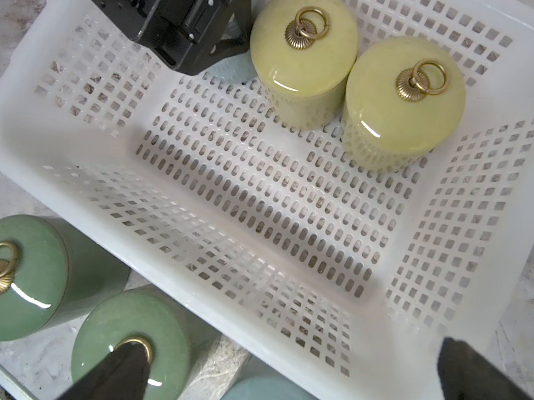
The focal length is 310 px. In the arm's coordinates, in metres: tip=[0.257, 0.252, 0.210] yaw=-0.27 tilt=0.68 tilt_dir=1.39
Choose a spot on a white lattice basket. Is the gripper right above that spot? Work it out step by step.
White lattice basket: pixel (15, 155)
Going straight down, the gripper lands at: (310, 293)
Offset right in the image ≈ -0.192 m
Offset up in the image ≈ 0.087 m
Image right, in the arm's axes = (cos(yaw), sin(yaw)) = (cos(-0.27), sin(-0.27)) = (0.964, -0.267)
Image up, in the arm's axes = (-sin(yaw), cos(yaw)) = (0.267, 0.964)
Move = offset right · image right + offset up · image up = -0.192 · (0.964, -0.267) + 0.087 · (0.267, 0.964) = (-0.162, 0.135) m
Goal = tip + move = (0.257, 0.252) + (-0.162, 0.135) = (0.095, 0.387) m
Distance to move = √((-0.162)² + 0.135²) = 0.211 m
Lined up (within 0.02 m)? 0.211 ≥ 0.02, so no
